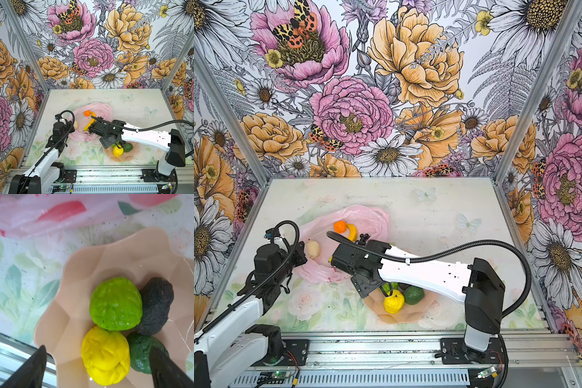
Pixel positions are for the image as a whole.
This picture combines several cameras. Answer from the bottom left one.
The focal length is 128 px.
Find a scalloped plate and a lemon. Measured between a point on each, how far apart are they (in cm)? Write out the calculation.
Scalloped plate: pixel (136, 248), depth ≈ 16.7 cm
Lemon: pixel (105, 355), depth ≈ 15.4 cm
Offset in the image plane ≈ 12.9 cm
Depth offset = 16.7 − 15.4 = 1.3 cm
Distance = √(offset in the image plane² + depth offset²) = √(12.9² + 1.3²) = 13.0 cm
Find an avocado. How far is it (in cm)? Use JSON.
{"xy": [138, 351], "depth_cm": 18.4}
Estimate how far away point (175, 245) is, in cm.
22.6
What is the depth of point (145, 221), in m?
0.209
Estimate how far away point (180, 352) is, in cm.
21.4
